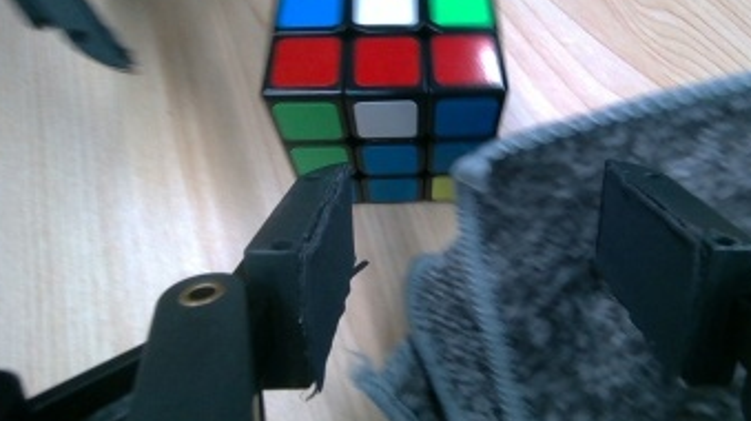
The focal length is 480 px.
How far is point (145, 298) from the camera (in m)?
0.137
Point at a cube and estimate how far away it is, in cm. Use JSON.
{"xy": [386, 85], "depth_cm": 9.9}
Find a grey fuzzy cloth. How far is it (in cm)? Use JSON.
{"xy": [477, 362], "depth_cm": 11.9}
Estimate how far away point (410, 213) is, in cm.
15.4
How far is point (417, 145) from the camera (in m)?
0.124
